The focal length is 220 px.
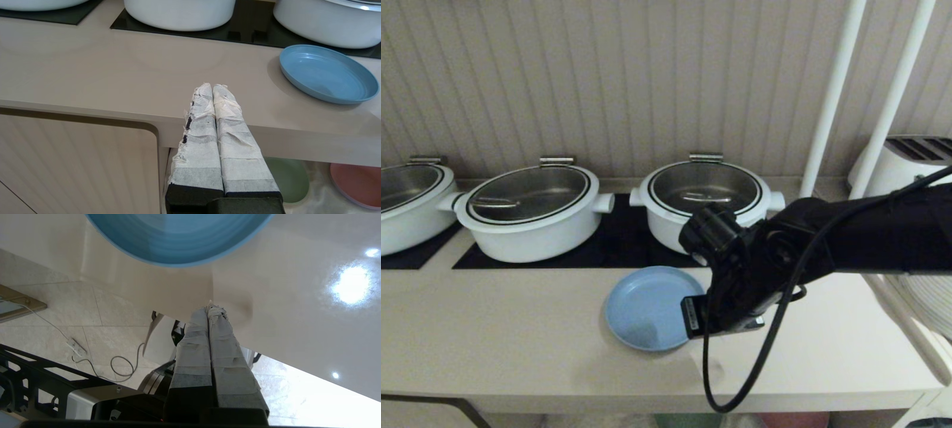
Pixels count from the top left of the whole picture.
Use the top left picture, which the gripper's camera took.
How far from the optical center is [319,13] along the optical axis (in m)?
0.522

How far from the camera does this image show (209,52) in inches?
19.14

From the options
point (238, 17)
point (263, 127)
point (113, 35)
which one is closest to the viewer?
point (263, 127)

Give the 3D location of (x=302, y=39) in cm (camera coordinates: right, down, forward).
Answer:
(30.4, -18.4, 57.9)

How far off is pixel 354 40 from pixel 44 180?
830 mm

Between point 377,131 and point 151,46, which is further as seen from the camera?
point 151,46

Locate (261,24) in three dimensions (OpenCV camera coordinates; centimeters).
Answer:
(20.5, -23.9, 61.8)

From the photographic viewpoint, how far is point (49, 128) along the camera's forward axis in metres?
0.371

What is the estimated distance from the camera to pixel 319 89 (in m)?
0.429

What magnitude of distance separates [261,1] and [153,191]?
703 mm

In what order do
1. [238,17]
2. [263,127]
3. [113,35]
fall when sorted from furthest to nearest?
1. [238,17]
2. [113,35]
3. [263,127]

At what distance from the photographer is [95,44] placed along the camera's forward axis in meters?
0.469

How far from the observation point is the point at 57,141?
1.301 feet

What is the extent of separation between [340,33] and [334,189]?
1.684 ft

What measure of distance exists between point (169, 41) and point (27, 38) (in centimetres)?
30.3

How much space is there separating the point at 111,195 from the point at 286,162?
600 mm

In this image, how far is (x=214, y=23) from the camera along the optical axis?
547mm

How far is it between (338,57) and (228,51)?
0.255 metres

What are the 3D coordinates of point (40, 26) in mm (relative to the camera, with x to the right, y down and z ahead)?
(-345, -185, 499)

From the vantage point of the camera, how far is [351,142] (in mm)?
360

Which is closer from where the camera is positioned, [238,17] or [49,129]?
[49,129]

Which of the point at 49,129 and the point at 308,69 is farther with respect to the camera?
the point at 308,69

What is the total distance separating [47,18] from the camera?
0.522 m
